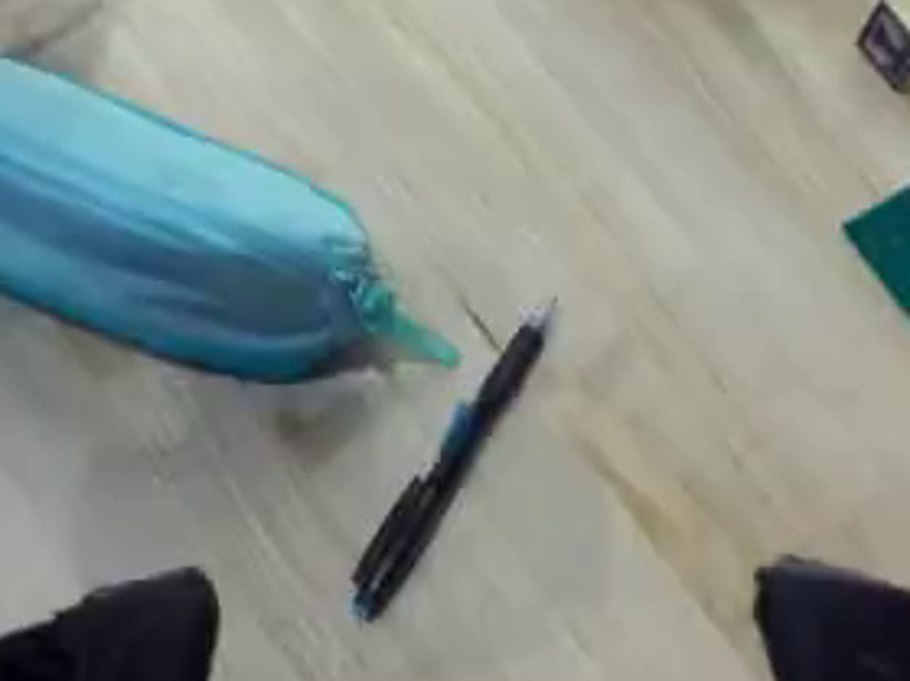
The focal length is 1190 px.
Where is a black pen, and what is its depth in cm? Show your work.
Location: (451, 467)
Endpoints: (357, 608), (554, 309)
Size in pixels = √((554 - 357)² + (608 - 309)²) = 358 px
True size ≈ 14.2 cm
Distance from the camera = focal length × true size / size in pixels = 1190 × 14.2 / 358 = 47.2 cm
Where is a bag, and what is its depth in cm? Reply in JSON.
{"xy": [60, 197], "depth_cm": 38.6}
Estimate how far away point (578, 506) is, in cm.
45.4
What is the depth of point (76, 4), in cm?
50.2
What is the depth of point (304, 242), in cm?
39.7
